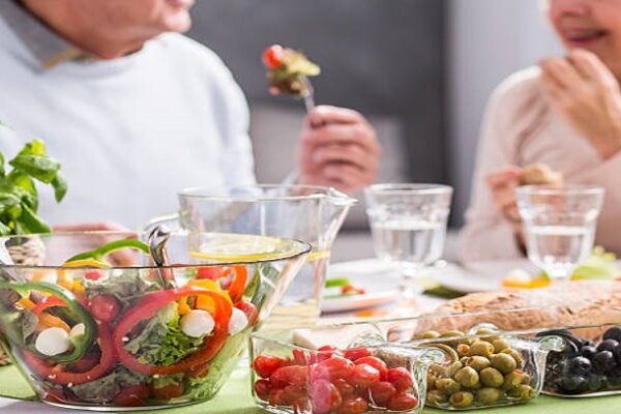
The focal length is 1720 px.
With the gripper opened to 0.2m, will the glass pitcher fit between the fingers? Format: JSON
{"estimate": true}
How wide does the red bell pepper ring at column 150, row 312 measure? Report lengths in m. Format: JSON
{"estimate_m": 0.07}
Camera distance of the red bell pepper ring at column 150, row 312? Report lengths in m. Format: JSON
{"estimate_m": 1.32}
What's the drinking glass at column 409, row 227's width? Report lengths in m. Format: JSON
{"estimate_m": 0.08}
